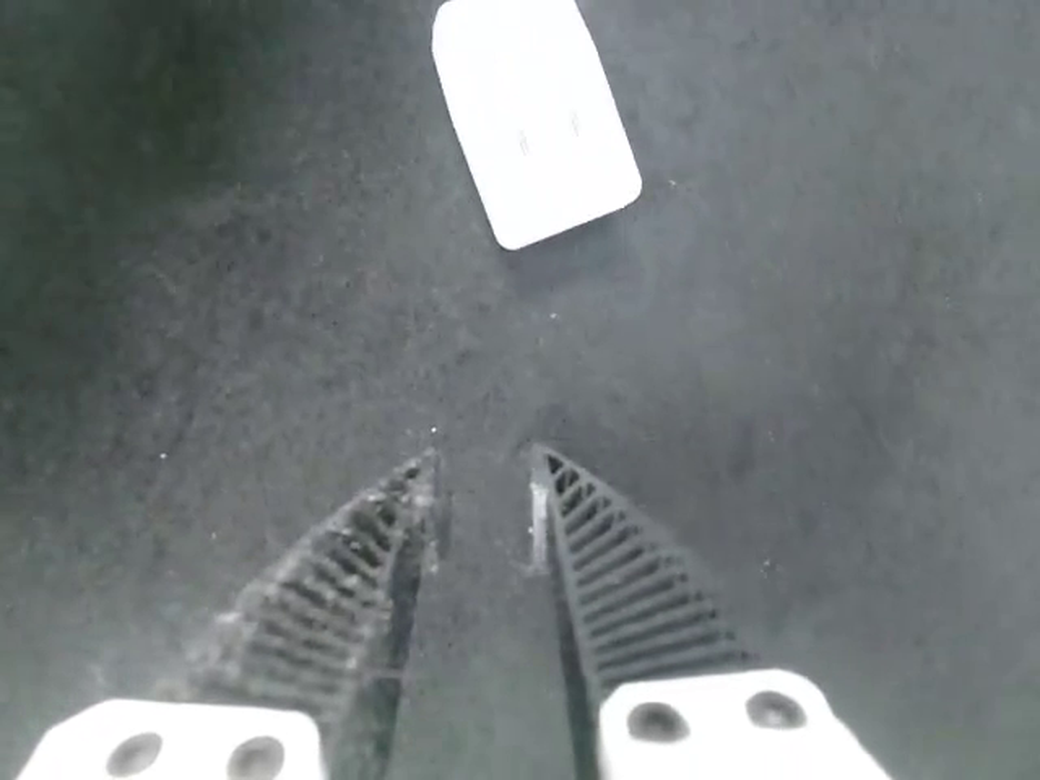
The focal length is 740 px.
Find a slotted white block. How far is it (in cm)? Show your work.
Pixel: (537, 122)
Edges: (457, 134), (607, 79)
Apparent size = sqrt((607 - 457)**2 + (134 - 79)**2) = 160 px
True size ~ 3.3 cm
Distance from the camera = focal length * true size / apparent size = 740 * 3.3 / 160 = 15.3 cm
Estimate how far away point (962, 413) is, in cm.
20.2
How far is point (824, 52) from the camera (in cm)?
18.3
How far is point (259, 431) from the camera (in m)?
0.167
